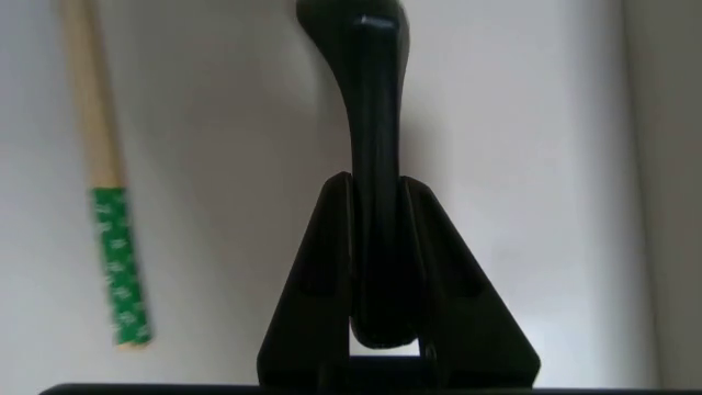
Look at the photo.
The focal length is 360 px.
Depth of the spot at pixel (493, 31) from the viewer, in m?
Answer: 0.165 meters
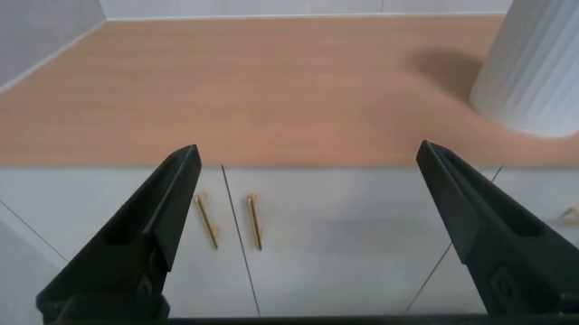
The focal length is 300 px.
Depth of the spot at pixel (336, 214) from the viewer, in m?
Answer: 0.483 meters
